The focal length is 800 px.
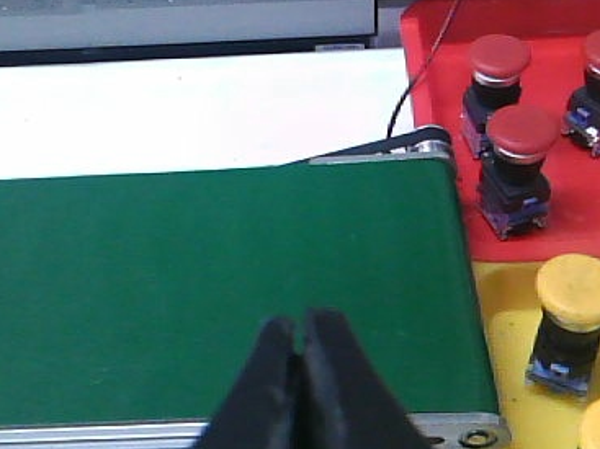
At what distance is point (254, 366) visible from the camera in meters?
0.097

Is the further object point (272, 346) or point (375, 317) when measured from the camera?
point (375, 317)

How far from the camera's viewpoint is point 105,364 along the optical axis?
36.7cm

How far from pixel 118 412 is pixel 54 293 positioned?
0.246 ft

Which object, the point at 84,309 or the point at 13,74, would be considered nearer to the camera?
the point at 84,309

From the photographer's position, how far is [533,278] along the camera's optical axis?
43.9 centimetres

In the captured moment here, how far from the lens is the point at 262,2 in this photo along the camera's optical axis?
584 millimetres

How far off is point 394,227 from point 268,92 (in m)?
0.224

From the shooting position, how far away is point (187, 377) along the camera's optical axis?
1.183 feet

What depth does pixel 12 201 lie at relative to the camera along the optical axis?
1.426ft

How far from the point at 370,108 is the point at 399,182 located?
6.33 inches

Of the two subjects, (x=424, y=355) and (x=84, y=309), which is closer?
(x=424, y=355)

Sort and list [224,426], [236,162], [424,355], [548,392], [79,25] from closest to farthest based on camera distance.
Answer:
[224,426], [424,355], [548,392], [236,162], [79,25]

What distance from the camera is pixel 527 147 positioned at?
1.399ft

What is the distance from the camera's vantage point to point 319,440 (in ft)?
0.287

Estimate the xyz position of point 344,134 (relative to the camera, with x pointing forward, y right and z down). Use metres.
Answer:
(0.558, 0.031, -0.063)

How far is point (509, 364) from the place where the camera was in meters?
0.430

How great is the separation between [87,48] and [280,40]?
6.05 inches

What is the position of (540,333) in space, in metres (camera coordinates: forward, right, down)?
(0.398, 0.116, 0.052)

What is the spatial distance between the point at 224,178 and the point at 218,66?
20.9 centimetres

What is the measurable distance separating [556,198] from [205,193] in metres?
0.221

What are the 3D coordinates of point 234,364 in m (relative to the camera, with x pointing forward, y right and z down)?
(0.363, -0.029, 0.062)

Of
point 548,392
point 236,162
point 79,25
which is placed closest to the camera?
point 548,392
